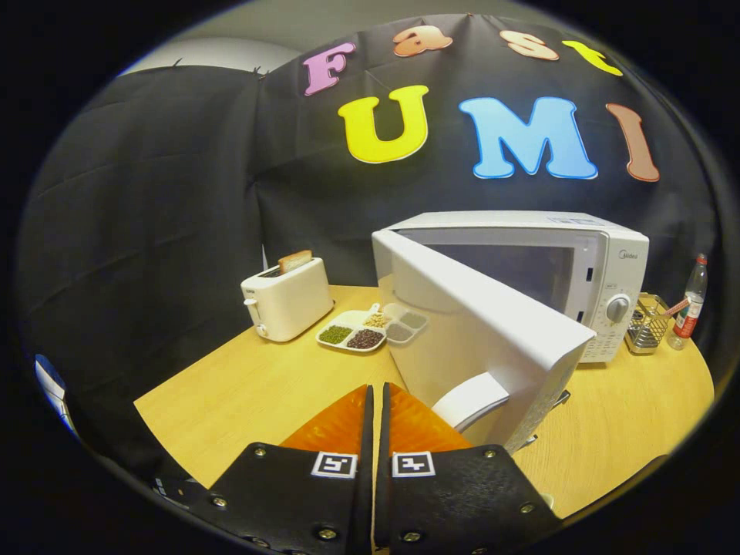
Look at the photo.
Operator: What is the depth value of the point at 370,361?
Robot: 0.425 metres
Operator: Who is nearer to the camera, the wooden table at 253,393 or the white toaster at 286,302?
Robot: the wooden table
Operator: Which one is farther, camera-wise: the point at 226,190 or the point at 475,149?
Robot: the point at 226,190
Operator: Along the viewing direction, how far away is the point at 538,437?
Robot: 0.188 metres
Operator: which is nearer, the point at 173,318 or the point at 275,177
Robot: the point at 173,318
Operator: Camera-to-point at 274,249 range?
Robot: 0.971 metres
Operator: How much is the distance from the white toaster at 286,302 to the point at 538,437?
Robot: 0.527 metres
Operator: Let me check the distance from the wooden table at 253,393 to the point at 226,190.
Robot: 0.821 metres
